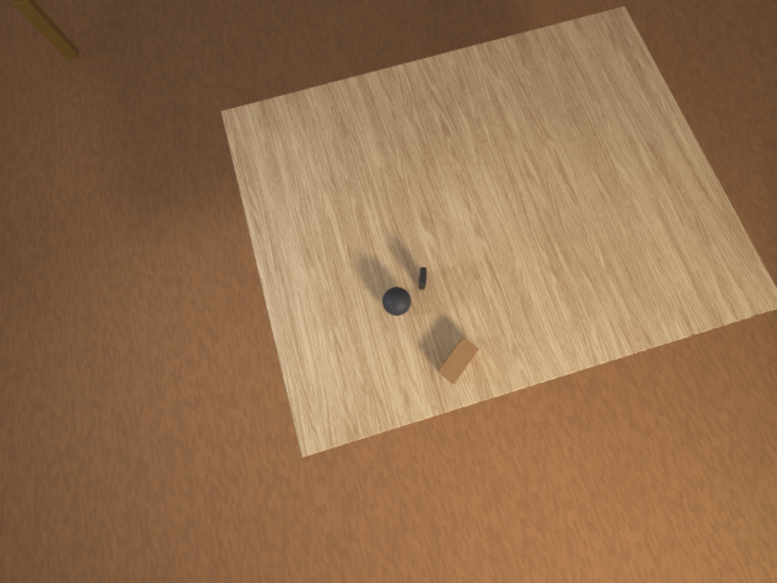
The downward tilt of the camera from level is 76°.
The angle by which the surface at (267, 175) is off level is 0°.
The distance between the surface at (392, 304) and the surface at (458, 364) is 20 centimeters.
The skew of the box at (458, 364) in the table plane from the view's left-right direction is 52°.
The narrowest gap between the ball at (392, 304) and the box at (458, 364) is 14 centimeters.
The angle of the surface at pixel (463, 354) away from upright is 90°.
